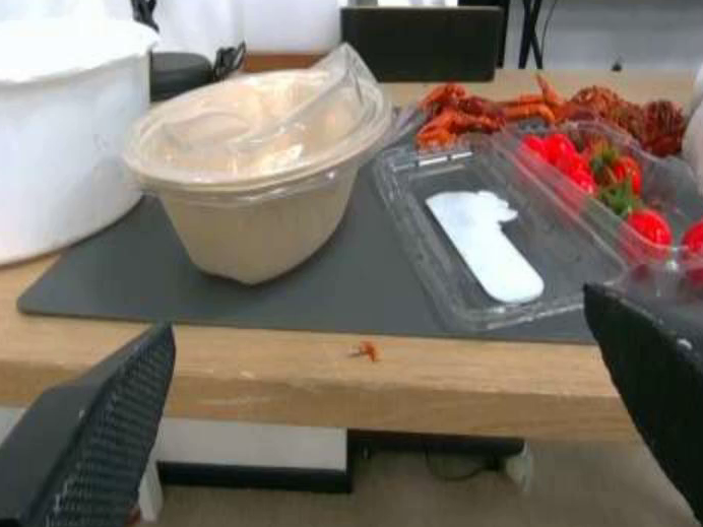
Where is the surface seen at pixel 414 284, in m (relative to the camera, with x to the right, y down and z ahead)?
(0.036, 0.010, 0.295)

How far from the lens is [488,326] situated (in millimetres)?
251

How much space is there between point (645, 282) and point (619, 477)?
115.5 centimetres

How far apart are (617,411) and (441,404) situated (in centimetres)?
7.8

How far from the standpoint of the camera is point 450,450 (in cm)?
127.9

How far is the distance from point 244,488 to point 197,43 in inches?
30.00

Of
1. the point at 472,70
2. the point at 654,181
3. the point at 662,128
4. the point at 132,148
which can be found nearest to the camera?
the point at 132,148

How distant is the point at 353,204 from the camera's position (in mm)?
380

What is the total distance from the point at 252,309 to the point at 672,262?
0.737ft

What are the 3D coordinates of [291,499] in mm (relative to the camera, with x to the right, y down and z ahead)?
(-144, 414, 1157)

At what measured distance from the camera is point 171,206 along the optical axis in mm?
256

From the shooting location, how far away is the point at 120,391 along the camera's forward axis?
0.092 metres

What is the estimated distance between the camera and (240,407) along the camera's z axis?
23.7 centimetres

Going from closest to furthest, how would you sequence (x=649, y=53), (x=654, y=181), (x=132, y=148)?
(x=132, y=148), (x=654, y=181), (x=649, y=53)

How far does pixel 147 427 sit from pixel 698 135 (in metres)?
0.407

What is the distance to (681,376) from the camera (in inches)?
3.51

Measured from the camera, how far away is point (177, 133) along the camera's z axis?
0.882 ft

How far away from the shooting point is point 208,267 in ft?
0.926

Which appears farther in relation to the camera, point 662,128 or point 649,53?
point 649,53

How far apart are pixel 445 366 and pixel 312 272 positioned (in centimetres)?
9.9

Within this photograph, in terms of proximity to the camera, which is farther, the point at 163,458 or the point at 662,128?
the point at 163,458

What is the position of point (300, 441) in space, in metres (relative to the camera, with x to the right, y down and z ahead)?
(-0.122, 0.310, 1.150)

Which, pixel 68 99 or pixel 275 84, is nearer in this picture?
pixel 68 99
